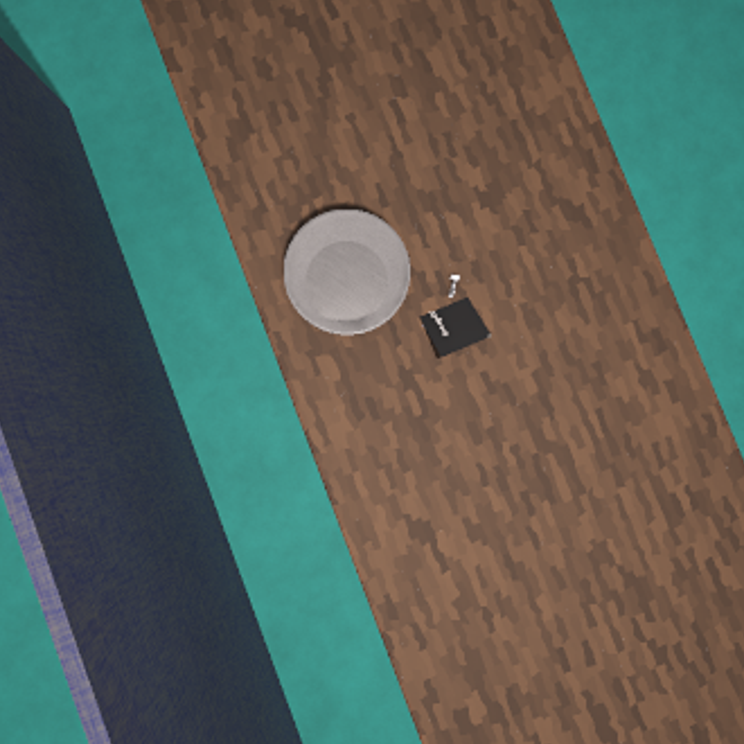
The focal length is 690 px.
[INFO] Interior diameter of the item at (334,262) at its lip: 14.0 cm
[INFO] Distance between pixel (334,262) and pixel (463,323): 17.6 cm
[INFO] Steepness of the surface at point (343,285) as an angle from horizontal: 0 deg
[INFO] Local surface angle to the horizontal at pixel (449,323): 34 deg
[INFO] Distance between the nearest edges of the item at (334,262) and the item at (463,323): 4.3 cm
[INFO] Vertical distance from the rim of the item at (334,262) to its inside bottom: 7.4 cm
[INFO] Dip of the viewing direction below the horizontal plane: 87 deg
